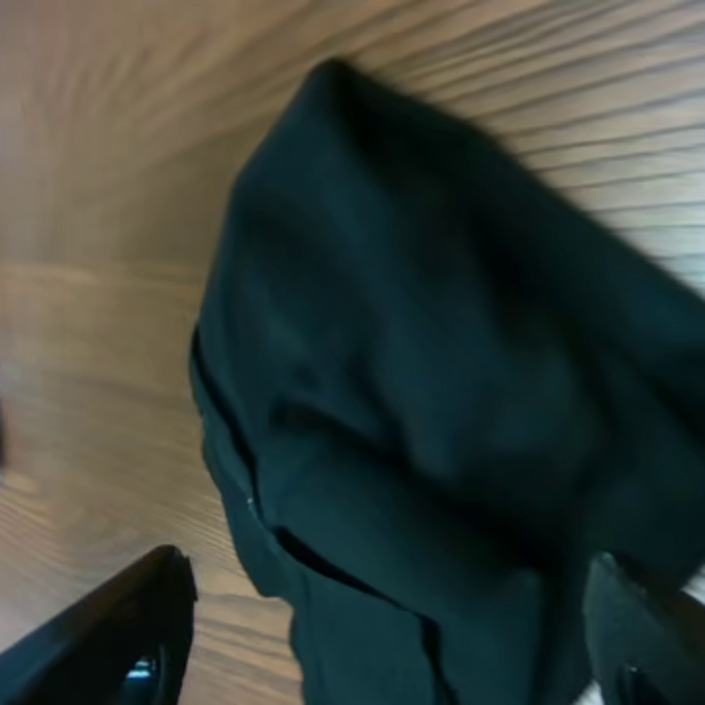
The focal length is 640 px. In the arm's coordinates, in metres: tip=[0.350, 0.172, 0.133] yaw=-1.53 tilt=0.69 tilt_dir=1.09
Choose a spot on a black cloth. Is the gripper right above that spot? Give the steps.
Black cloth: at (492, 410)
Where the gripper would land: (602, 444)
Offset right in the picture ≈ -0.026 m
Offset up in the picture ≈ 0.009 m
Picture right, in the arm's axes = (cos(yaw), sin(yaw)) = (cos(-1.53), sin(-1.53)) = (0.041, -0.999)
Picture up, in the arm's axes = (-sin(yaw), cos(yaw)) = (0.999, 0.041)
Move = offset right · picture right + offset up · picture up = -0.026 · (0.041, -0.999) + 0.009 · (0.999, 0.041) = (0.008, 0.026) m
Target = tip + move = (0.350, 0.172) + (0.008, 0.026) = (0.358, 0.198) m
Length of the move = √(0.008² + 0.026²) = 0.027 m
Lined up (within 0.02 m)? 0.027 ≥ 0.02, so no
